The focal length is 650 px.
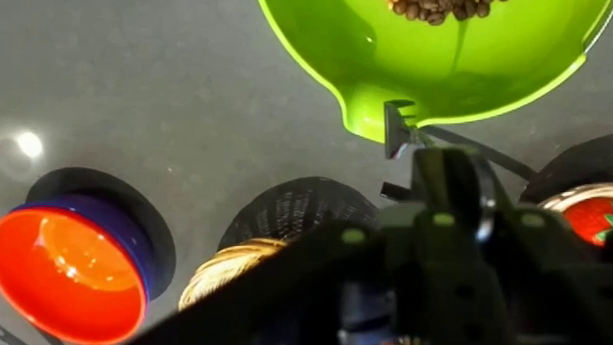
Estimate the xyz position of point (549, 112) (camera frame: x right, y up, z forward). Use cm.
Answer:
(15.8, 3.9, 41.3)

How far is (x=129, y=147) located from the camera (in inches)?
20.72

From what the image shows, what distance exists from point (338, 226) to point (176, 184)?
1.391 feet

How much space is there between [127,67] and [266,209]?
0.498 feet

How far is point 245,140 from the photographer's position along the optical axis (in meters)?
0.493

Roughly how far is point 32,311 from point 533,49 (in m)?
0.458

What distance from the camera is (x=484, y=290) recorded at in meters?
0.098

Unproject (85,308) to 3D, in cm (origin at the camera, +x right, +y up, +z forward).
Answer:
(-19.1, -11.6, 58.0)

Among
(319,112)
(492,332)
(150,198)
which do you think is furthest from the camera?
(150,198)

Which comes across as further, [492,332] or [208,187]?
[208,187]

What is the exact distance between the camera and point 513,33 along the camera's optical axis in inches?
14.37

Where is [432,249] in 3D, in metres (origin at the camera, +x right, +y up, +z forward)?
(0.022, -0.014, 0.114)

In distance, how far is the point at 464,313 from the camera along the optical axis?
93 millimetres

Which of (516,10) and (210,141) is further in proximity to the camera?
(210,141)

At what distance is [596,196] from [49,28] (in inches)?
15.81

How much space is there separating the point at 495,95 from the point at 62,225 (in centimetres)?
39.0

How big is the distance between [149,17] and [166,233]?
0.187 meters

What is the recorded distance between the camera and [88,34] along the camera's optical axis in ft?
1.589

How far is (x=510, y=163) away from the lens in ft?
1.436

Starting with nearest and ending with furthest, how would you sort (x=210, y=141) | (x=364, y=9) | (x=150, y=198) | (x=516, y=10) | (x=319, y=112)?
(x=516, y=10) < (x=364, y=9) < (x=319, y=112) < (x=210, y=141) < (x=150, y=198)

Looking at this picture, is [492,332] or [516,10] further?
[516,10]

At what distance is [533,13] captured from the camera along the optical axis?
358mm

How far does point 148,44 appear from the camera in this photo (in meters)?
0.474
